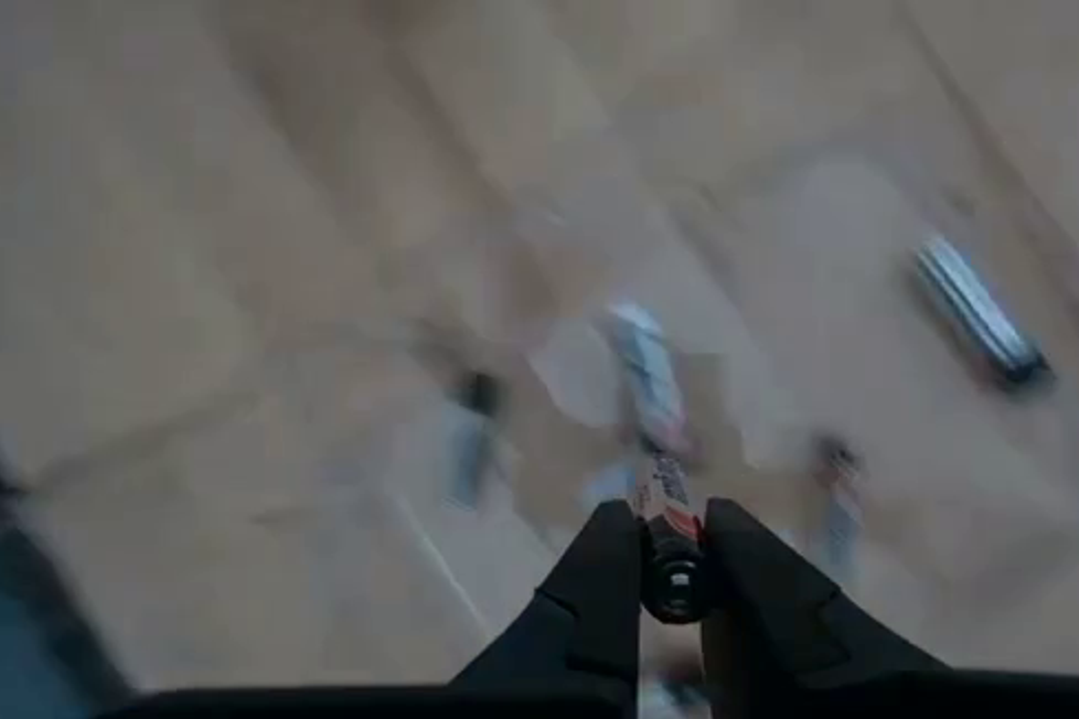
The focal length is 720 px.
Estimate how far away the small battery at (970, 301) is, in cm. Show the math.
Physical size ≈ 5.0 cm
Opposite edges: (927, 245), (1032, 382)
Size in the image = √((1032 - 927)² + (382 - 245)²) = 173 px
Depth = focal length × physical size / size in the image = 720 × 5.0 / 173 = 20.8 cm
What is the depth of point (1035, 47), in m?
0.210
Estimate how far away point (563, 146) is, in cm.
22.7
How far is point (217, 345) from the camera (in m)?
0.242
